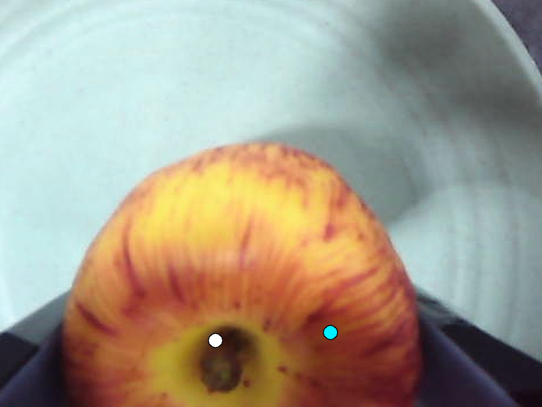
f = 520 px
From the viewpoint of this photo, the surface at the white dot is 0.088 m away.
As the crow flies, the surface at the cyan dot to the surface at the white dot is 0.020 m.
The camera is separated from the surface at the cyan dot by 0.084 m.
